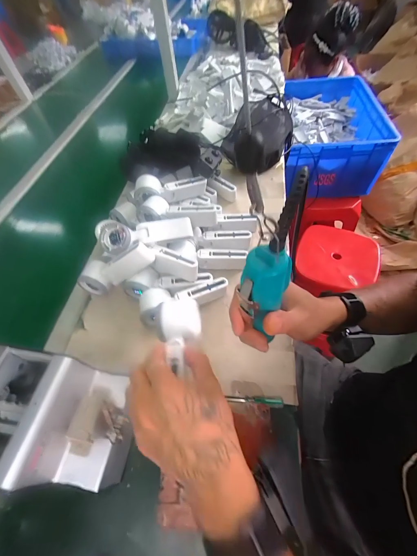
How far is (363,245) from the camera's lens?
84.8 cm

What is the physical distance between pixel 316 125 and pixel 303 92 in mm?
192

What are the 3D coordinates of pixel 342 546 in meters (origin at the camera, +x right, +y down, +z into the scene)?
(0.201, 0.403, 0.366)

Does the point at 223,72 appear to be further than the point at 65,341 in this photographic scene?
Yes

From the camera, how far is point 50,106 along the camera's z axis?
1124 millimetres

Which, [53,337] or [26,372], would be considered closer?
[26,372]

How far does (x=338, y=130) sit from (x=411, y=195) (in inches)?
24.23

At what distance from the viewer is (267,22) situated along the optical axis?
1.38 metres

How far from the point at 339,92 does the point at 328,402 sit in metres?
1.27

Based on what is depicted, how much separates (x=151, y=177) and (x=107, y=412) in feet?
1.48

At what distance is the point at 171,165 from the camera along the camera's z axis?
0.77 metres

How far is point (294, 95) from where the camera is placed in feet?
3.49

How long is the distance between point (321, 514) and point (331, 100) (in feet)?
4.62

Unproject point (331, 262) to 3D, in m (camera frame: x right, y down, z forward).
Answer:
(0.415, -0.053, 0.821)

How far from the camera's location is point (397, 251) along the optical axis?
1.23 metres

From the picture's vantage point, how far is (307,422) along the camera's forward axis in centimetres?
45.8

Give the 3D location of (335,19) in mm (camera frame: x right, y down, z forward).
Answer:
(545, -1107, 1046)

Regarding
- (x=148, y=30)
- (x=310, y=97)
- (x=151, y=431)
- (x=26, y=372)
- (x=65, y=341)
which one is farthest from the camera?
(x=148, y=30)

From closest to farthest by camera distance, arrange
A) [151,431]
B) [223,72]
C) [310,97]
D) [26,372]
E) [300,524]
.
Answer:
1. [151,431]
2. [300,524]
3. [26,372]
4. [223,72]
5. [310,97]

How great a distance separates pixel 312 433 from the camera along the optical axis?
0.45m

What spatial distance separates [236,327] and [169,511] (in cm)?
22.8

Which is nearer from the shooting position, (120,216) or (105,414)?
(105,414)

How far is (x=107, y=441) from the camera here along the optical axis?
11.62 inches
